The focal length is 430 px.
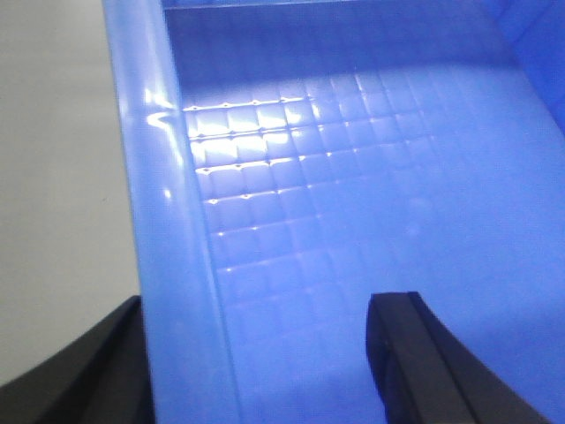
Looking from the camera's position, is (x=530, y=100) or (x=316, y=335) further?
(x=530, y=100)

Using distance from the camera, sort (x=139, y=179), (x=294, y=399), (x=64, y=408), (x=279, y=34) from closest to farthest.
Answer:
(x=64, y=408) → (x=139, y=179) → (x=294, y=399) → (x=279, y=34)

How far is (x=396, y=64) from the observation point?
0.33m

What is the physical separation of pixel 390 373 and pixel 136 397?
1.94 inches

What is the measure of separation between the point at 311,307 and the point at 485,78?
217 millimetres

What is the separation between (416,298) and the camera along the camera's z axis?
0.334 feet

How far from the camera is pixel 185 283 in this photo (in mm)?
112

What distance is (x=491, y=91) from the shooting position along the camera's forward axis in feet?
1.07

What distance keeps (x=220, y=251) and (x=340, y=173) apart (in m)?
0.09

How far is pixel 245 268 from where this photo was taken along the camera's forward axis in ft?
0.85

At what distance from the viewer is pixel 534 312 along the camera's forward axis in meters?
0.27

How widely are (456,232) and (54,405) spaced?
24.9cm

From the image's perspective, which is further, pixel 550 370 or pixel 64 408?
pixel 550 370

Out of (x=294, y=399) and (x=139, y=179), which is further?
(x=294, y=399)

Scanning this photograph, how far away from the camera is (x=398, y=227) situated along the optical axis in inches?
10.13

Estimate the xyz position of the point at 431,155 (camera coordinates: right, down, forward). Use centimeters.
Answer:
(10.5, -2.5, 29.0)

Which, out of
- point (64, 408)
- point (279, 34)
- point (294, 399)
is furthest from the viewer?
point (279, 34)

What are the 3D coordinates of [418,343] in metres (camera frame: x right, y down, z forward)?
(0.029, 0.030, 0.088)

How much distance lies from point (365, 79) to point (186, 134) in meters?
0.22

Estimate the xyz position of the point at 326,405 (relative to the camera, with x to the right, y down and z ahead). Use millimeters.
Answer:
(28, 112, 232)

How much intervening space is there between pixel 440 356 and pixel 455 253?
0.20 m

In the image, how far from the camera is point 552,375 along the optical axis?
25.2 cm

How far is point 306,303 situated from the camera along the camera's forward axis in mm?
244
